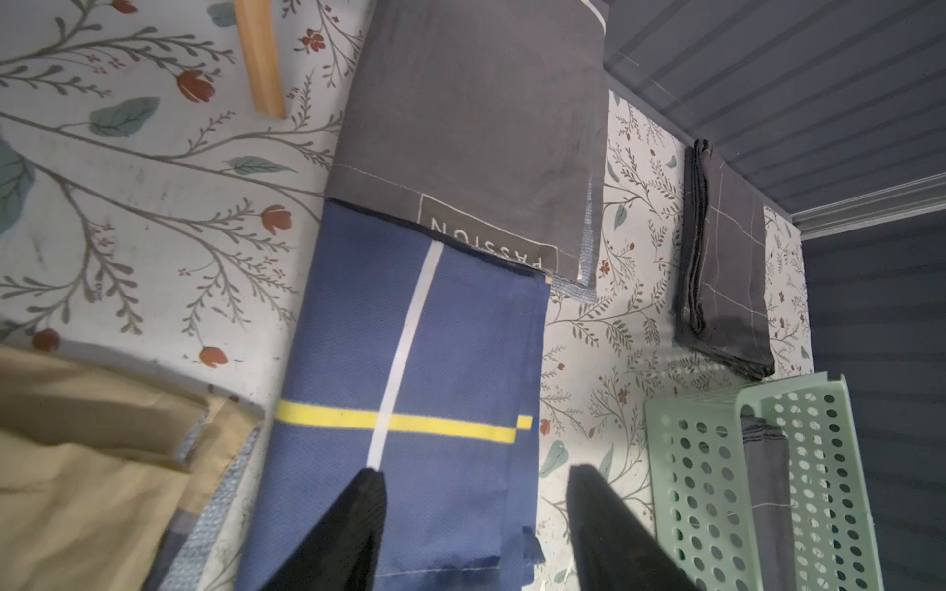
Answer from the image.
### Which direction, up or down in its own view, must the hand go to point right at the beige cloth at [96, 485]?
Down

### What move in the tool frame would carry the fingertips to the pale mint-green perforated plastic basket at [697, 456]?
Right 0.185 m, down 0.145 m, forward 0.122 m

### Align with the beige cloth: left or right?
Left

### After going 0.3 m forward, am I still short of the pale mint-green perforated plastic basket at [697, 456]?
No

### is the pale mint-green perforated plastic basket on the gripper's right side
Yes

